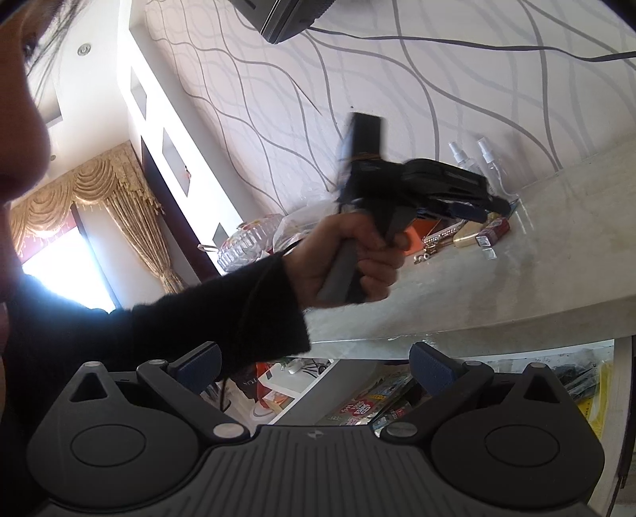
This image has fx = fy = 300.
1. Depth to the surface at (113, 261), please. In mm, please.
2278 mm
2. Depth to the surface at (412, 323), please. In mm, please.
268 mm
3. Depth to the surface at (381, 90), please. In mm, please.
504 mm
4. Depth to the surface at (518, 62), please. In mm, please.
289 mm
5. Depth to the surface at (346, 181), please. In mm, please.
258 mm
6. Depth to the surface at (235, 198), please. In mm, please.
1077 mm
